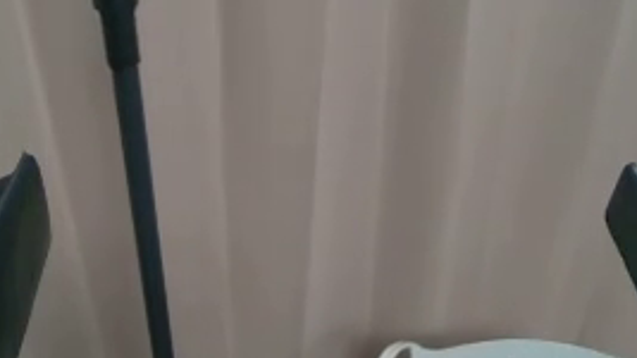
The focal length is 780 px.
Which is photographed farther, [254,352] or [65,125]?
[254,352]

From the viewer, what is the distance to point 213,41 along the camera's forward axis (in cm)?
94.9

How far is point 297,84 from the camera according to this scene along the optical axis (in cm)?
94.0

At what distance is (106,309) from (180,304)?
4.74 inches

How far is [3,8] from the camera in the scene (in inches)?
34.27

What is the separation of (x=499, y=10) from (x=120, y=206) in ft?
1.74

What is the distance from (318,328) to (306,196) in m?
0.24

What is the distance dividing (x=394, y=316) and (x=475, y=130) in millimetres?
330

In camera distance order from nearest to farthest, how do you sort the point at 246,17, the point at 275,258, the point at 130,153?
the point at 130,153 → the point at 246,17 → the point at 275,258

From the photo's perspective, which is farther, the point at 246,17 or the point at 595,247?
the point at 595,247

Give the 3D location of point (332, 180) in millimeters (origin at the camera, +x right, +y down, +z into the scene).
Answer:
(19, 2, 1014)

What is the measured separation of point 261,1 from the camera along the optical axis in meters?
0.90

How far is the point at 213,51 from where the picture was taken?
957 millimetres

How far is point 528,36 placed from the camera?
95.8 centimetres

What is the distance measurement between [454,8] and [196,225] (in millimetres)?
437

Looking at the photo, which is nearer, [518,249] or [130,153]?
[130,153]

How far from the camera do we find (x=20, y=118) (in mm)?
939

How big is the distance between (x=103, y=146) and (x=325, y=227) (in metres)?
0.31

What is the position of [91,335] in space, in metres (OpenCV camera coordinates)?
(-0.343, 0.237, 1.156)

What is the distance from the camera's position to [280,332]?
115.8 centimetres

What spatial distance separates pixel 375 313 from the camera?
1.19 meters

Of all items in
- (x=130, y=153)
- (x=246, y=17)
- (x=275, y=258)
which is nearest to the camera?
(x=130, y=153)

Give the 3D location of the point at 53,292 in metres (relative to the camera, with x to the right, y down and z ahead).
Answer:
(-0.373, 0.159, 1.073)
